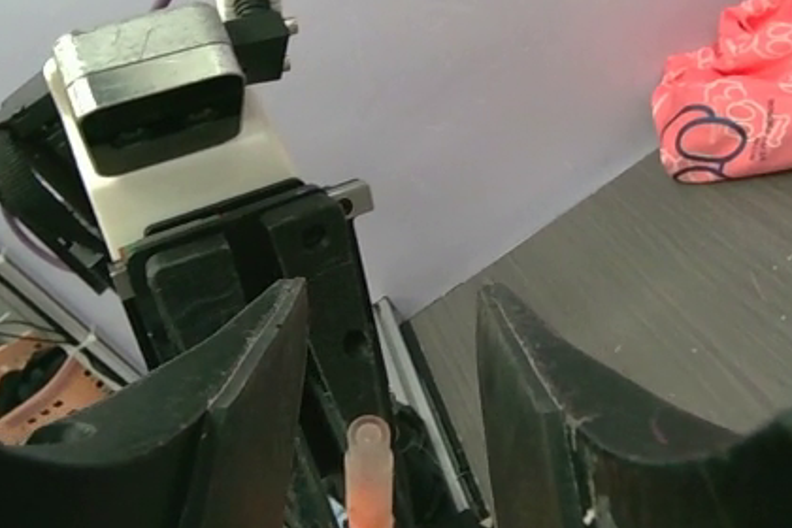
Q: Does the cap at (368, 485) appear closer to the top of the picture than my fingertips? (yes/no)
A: No.
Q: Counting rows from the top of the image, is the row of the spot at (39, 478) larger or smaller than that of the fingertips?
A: Larger.
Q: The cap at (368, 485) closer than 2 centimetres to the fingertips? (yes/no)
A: No.
